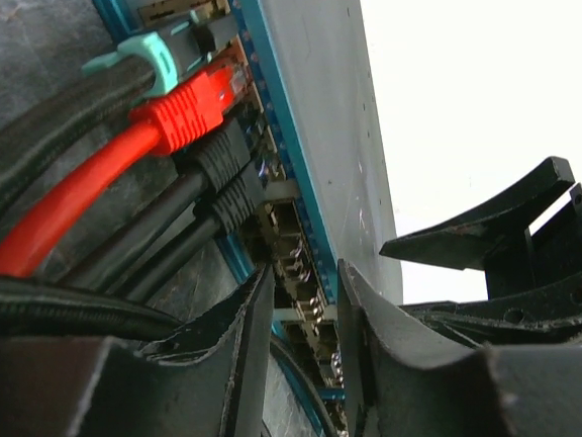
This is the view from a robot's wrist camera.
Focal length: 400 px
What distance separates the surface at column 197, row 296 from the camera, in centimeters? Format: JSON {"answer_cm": 13.7}
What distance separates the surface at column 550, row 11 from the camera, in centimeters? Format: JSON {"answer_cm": 55.0}
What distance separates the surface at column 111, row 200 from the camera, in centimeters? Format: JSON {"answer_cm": 10.4}
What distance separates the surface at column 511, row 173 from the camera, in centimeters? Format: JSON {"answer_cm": 62.9}
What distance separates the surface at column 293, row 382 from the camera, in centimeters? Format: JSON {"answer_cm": 21.0}
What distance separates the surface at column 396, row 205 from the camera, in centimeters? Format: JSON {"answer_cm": 69.3}
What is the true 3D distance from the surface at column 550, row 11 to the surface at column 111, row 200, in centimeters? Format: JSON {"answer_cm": 67.9}
